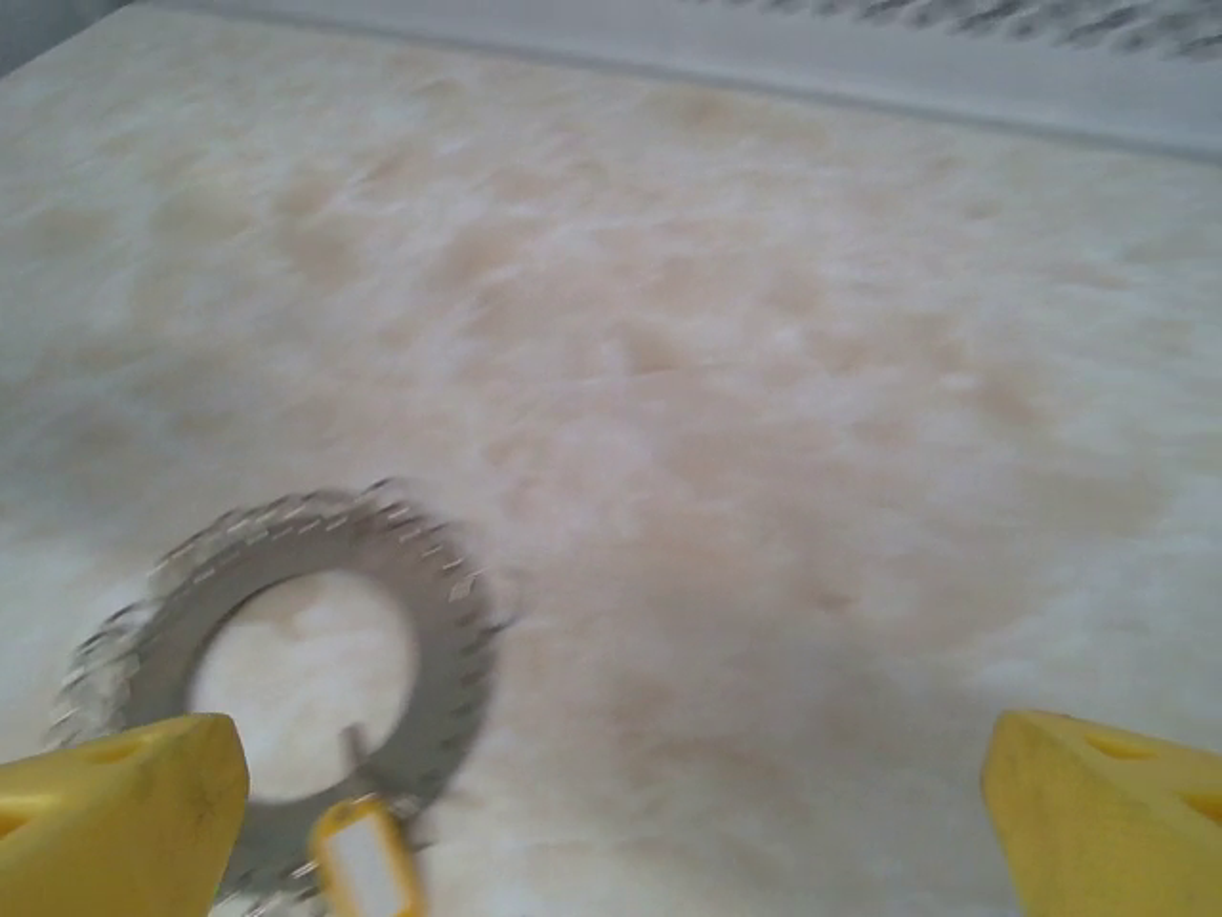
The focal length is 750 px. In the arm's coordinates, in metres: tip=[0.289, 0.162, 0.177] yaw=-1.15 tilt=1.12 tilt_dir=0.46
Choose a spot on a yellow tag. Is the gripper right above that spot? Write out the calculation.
Yellow tag: at (358, 849)
Where the gripper would land: below the picture
Offset right in the picture ≈ -0.090 m
Offset up in the picture ≈ 0.019 m
Picture right, in the arm's axes = (cos(yaw), sin(yaw)) = (cos(-1.15), sin(-1.15)) = (0.408, -0.913)
Picture up, in the arm's axes = (-sin(yaw), cos(yaw)) = (0.913, 0.408)
Move = offset right × picture right + offset up × picture up = -0.090 × (0.408, -0.913) + 0.019 × (0.913, 0.408) = (-0.019, 0.090) m
Goal = tip + move = (0.289, 0.162) + (-0.019, 0.090) = (0.270, 0.252) m
Length of the move = √((-0.019)² + 0.090²) = 0.092 m
Lined up (within 0.02 m)? 0.092 ≥ 0.02, so no
